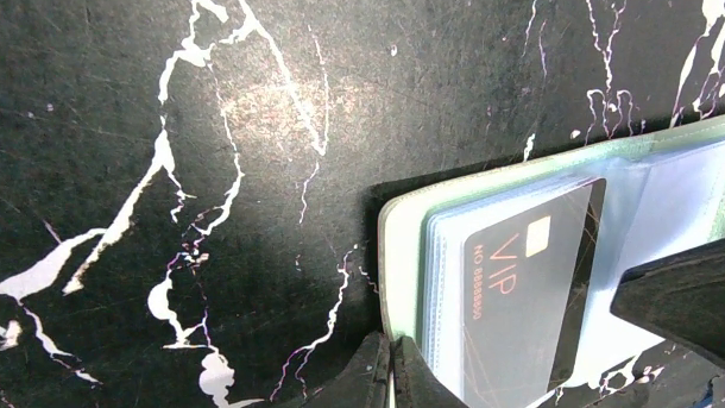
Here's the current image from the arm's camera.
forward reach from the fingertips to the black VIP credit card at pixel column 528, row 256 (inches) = 0.7
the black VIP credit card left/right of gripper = right
